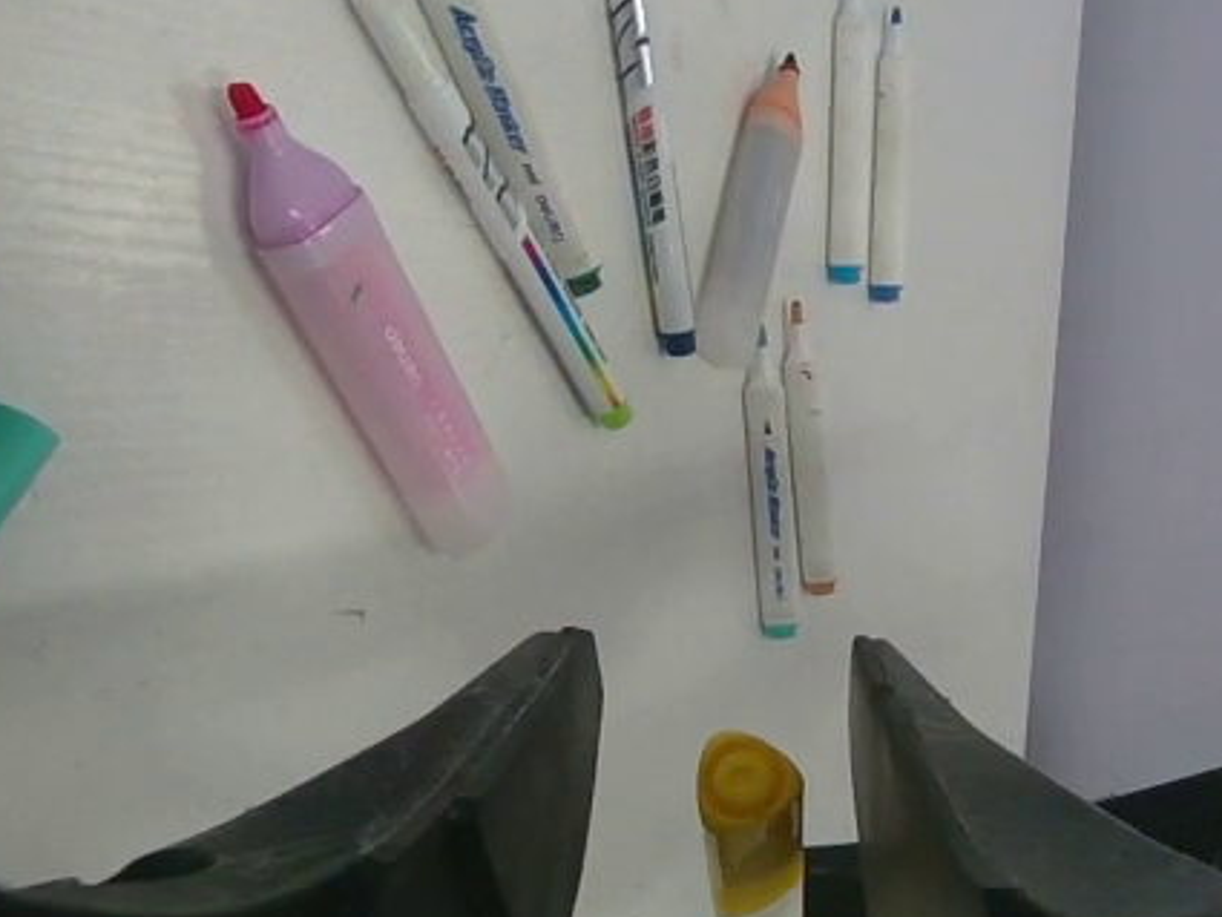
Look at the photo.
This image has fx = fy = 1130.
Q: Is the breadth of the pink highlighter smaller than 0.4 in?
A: No.
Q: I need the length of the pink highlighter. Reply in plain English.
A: Roughly 4.0 in.
